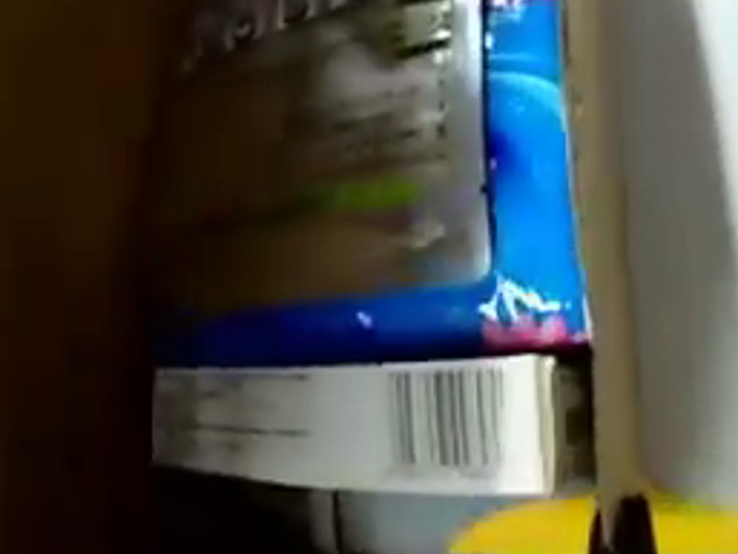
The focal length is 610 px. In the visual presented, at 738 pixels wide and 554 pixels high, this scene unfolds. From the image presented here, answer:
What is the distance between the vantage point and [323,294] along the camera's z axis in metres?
0.154

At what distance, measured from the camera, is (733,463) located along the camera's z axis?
5.62 inches

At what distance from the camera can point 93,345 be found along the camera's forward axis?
18.2 cm

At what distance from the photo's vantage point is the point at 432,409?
0.415 feet

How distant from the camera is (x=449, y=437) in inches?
4.88

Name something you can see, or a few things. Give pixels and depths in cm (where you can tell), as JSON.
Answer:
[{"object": "shoe box", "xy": [598, 254]}, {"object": "blue-and-white soft pack", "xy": [532, 167], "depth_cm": 13.3}]

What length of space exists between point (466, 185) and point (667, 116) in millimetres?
82

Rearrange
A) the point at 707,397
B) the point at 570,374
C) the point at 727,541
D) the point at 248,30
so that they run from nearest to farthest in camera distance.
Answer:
the point at 727,541, the point at 570,374, the point at 707,397, the point at 248,30

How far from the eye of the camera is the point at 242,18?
192mm

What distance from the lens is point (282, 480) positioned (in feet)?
0.478

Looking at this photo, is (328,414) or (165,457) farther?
(165,457)

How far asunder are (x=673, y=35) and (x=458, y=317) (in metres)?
0.126

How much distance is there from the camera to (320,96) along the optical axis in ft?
0.548

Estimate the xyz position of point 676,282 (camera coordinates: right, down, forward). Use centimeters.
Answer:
(8.9, 0.2, 16.0)

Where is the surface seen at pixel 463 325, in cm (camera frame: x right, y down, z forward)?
(2.1, 1.1, 13.3)

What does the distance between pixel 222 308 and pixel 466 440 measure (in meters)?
0.084

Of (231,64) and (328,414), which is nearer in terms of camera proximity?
(328,414)
